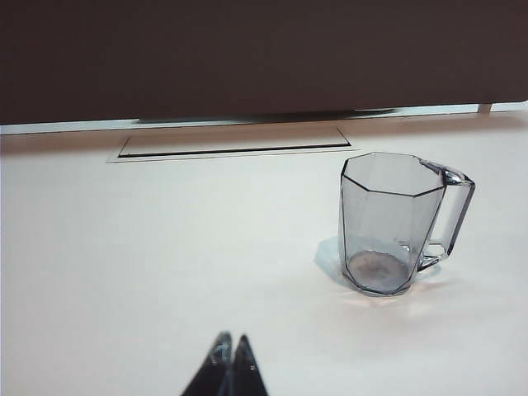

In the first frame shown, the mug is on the right.
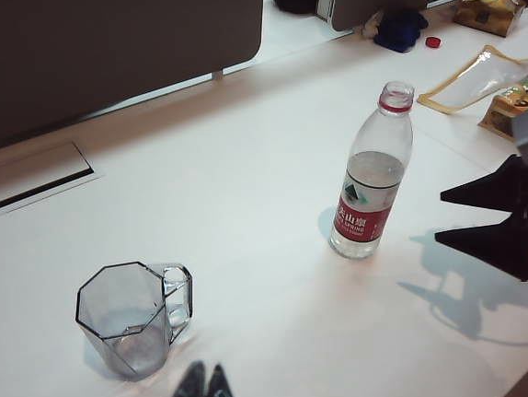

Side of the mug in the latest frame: left.
